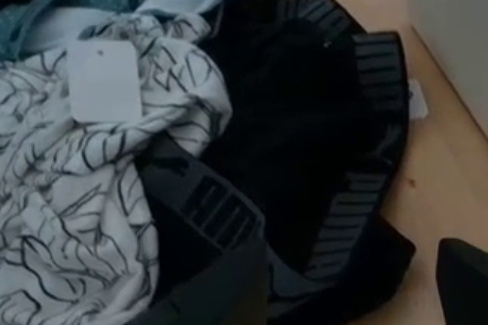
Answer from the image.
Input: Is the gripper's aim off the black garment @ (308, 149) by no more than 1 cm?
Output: No
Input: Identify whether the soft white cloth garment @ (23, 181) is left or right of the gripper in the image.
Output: Left.
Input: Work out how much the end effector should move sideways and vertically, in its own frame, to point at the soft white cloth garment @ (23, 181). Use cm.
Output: Go 16.3 cm to the left and 3.6 cm down.
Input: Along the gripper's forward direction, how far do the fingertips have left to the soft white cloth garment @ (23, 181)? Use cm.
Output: Estimated 14.4 cm.
